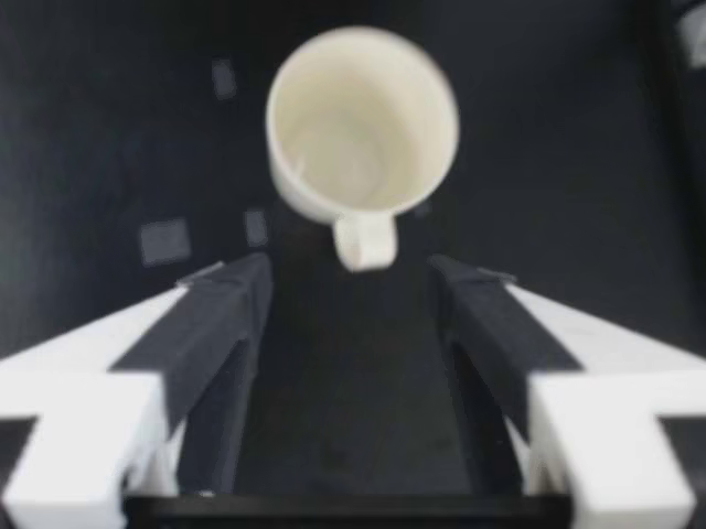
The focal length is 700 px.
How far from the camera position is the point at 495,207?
382 mm

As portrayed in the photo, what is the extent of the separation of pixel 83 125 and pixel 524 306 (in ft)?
1.009

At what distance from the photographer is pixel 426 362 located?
37.1 centimetres

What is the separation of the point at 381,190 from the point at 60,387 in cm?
29.8

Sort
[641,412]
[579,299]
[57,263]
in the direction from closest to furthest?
[641,412] → [57,263] → [579,299]

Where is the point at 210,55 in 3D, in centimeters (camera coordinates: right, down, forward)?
(-7.1, -11.2, 35.9)

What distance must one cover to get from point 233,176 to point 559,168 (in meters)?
0.179

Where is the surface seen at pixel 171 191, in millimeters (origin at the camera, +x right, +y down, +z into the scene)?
(-89, -42, 352)

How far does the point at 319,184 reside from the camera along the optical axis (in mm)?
361

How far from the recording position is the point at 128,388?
0.067 meters

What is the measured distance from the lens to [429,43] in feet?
1.250

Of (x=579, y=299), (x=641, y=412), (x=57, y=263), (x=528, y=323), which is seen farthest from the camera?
(x=579, y=299)

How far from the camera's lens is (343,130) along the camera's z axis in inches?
14.36

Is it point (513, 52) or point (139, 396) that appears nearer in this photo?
point (139, 396)

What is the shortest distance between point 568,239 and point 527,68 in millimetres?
98

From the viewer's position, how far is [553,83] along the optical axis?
1.288 ft

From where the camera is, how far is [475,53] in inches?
15.18

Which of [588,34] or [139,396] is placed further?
[588,34]

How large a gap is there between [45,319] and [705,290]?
1.171 ft

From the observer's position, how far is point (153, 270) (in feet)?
1.142

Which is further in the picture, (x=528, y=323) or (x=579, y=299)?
(x=579, y=299)

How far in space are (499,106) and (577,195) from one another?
0.066m

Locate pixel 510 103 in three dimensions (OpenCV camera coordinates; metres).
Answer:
(0.088, -0.095, 0.387)
